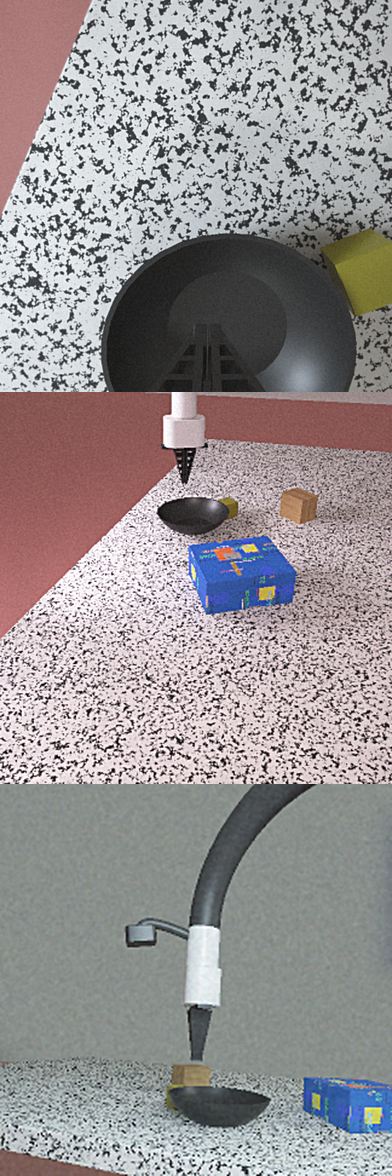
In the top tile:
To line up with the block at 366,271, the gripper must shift right.
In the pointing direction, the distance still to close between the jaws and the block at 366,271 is 4.6 centimeters.
